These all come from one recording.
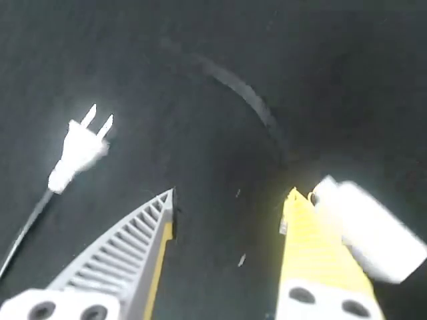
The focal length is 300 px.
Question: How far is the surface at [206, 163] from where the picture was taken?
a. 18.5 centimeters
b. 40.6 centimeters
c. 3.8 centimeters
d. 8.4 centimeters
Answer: a.

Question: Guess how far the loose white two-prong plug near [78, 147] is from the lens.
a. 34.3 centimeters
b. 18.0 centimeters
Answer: b.

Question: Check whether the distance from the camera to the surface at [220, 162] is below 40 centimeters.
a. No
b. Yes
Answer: b.

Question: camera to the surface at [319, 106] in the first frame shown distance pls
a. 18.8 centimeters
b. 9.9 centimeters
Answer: a.

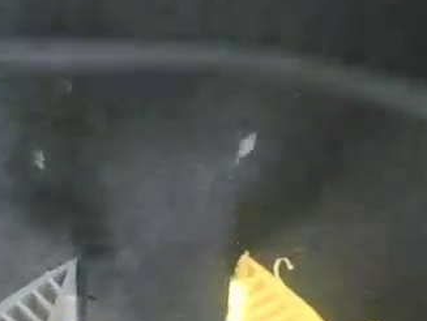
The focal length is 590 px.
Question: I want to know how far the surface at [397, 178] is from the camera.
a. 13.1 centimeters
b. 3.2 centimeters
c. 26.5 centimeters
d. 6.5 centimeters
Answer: a.

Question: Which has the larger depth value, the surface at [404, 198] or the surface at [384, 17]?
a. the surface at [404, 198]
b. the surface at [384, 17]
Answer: a.

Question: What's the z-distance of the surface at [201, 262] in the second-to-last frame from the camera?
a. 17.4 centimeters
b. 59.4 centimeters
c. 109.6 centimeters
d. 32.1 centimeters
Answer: a.

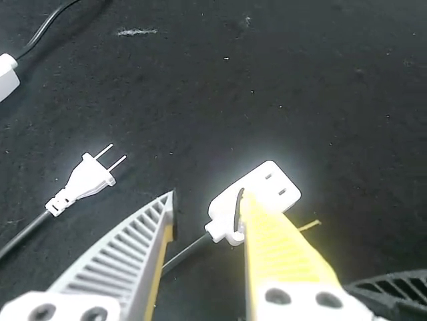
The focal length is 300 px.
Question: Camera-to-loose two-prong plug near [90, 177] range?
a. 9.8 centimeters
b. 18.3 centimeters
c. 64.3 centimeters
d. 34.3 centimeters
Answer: b.

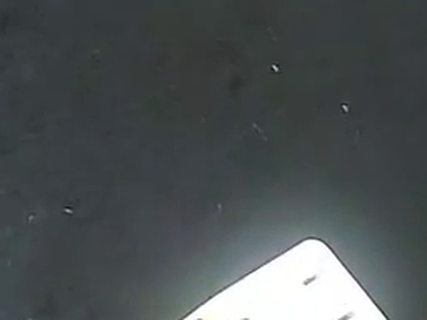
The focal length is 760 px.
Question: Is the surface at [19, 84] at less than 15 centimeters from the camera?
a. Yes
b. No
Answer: b.

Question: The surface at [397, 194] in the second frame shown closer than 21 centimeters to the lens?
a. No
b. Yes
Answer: b.

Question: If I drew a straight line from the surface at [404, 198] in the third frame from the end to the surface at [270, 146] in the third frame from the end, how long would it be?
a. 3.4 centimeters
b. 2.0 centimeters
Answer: a.

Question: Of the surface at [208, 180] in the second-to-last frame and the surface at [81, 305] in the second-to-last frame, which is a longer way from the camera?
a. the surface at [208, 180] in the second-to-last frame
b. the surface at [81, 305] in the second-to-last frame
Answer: a.

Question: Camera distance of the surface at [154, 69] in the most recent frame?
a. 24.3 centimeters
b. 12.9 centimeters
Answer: a.

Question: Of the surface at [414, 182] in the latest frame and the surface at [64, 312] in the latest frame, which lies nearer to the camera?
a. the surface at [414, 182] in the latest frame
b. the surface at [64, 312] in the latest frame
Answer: b.

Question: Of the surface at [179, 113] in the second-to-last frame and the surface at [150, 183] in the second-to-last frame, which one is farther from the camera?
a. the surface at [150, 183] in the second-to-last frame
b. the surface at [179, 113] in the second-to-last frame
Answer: b.

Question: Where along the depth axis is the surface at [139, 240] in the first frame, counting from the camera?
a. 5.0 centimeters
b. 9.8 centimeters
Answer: b.

